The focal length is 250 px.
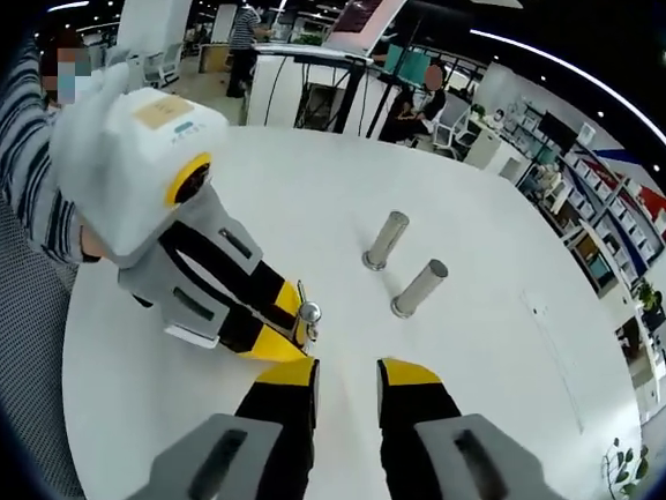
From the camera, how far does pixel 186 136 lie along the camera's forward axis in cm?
6.8

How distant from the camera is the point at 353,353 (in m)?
0.183

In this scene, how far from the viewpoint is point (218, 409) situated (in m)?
0.126

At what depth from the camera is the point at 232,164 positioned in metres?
0.314

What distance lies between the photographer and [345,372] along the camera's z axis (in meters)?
0.171

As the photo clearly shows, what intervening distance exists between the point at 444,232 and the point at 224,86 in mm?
4131

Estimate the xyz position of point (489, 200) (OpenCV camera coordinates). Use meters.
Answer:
(0.398, -0.127, 0.520)

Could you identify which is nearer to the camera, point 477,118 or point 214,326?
point 214,326

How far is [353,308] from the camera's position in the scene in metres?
0.213

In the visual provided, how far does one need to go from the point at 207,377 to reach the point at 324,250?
165 mm

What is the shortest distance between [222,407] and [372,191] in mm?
331

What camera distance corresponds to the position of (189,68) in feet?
10.388

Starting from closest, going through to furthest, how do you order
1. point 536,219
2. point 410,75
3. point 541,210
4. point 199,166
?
point 199,166, point 536,219, point 410,75, point 541,210

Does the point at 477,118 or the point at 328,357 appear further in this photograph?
the point at 477,118

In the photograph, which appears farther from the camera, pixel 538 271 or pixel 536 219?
pixel 536 219

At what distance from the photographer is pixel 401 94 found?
1.862 metres

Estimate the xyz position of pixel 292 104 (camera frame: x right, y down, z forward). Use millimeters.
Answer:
(-314, -1129, 1639)

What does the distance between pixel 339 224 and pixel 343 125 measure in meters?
0.583

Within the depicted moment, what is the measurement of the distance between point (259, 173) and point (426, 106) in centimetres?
219.5

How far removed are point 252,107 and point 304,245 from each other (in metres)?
1.892

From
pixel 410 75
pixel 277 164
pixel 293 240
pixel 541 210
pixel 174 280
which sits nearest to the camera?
pixel 174 280

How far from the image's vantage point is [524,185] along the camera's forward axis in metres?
2.863

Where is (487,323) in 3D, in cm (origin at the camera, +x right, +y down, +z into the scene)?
(18.6, 8.8, 24.1)
